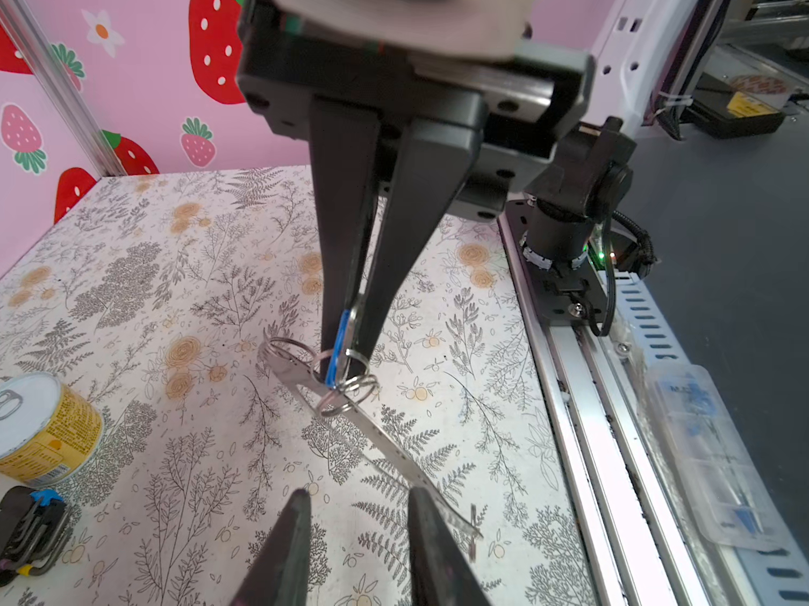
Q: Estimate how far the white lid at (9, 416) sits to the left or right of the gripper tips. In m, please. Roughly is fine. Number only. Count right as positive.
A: -0.29
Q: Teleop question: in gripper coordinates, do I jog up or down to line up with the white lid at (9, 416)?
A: down
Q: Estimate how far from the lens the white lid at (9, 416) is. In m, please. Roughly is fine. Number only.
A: 0.30
